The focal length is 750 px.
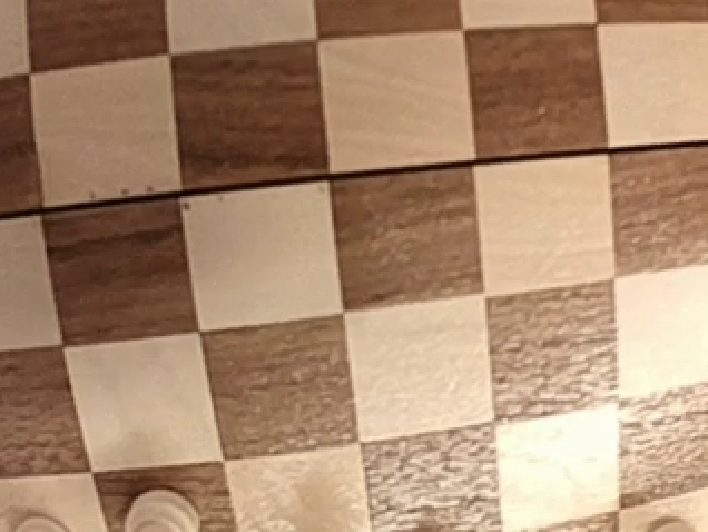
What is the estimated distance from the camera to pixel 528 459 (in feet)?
0.550

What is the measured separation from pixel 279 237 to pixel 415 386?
0.044 meters

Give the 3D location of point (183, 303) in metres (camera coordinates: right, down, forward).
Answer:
(-0.036, 0.008, 0.155)

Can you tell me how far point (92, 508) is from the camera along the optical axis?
161 millimetres

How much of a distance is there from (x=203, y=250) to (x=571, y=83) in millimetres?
86

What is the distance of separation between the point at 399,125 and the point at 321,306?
41mm

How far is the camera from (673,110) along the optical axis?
0.157 metres

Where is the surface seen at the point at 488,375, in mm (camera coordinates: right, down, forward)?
(30, 24, 163)

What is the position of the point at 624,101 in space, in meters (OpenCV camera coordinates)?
(0.060, -0.036, 0.156)

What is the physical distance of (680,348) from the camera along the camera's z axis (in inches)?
6.56

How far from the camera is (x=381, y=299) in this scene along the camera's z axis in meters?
0.158

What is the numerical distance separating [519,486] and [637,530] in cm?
3.7

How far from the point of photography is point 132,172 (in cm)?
15.0

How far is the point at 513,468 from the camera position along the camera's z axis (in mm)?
168

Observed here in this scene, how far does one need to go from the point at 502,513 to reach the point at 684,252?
0.075 m

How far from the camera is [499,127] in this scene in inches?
6.09

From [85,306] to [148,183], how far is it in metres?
0.030

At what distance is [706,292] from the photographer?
0.165m
